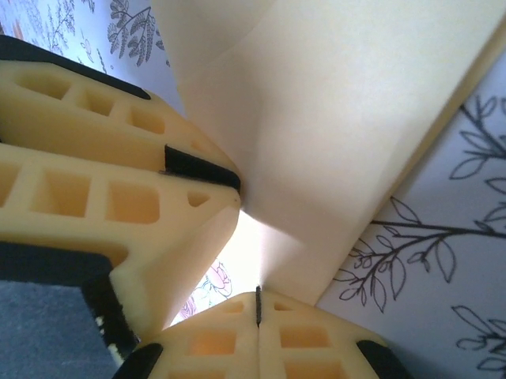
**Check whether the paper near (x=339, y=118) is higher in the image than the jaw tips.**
yes

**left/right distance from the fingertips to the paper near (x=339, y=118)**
1.3 centimetres to the right

